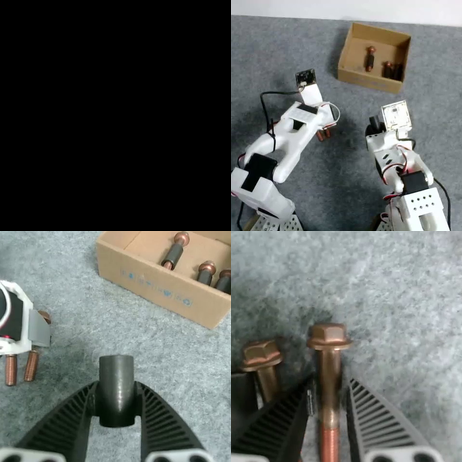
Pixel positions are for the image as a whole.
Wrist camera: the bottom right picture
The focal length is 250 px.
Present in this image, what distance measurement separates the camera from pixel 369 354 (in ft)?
0.395

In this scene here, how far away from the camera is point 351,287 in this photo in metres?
0.114

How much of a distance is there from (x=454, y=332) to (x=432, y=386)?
0.096 ft

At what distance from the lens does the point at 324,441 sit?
11.3 cm

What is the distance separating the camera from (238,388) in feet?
0.310

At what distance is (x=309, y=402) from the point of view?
0.361 feet

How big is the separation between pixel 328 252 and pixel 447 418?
103 millimetres

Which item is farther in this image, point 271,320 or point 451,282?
point 451,282

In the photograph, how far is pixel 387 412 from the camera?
93 mm

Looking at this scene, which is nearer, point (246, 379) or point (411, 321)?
point (246, 379)

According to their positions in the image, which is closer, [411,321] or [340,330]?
[340,330]

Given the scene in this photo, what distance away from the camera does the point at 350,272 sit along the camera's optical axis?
114 millimetres

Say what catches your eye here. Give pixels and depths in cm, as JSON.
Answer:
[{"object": "dark sleeve", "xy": [231, 400], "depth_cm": 9.4}, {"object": "copper bolt", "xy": [330, 375], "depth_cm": 10.5}]

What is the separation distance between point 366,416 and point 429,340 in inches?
2.20

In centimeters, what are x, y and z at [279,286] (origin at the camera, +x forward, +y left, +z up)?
(10.6, 2.9, 2.6)

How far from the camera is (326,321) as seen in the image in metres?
0.113

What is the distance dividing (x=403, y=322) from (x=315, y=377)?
0.050 meters

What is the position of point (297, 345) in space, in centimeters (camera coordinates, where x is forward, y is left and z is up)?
(11.1, 2.2, 0.0)
